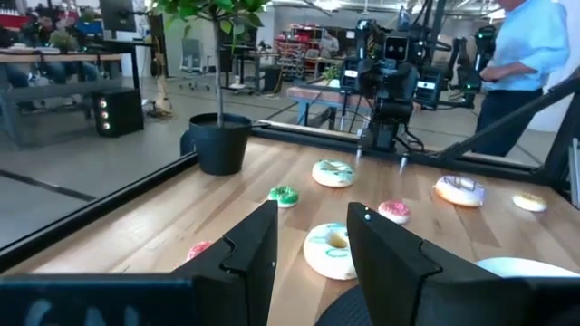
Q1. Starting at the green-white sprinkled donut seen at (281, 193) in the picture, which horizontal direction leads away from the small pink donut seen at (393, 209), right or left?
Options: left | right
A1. left

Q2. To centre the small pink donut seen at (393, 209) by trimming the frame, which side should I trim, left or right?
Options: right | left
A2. left

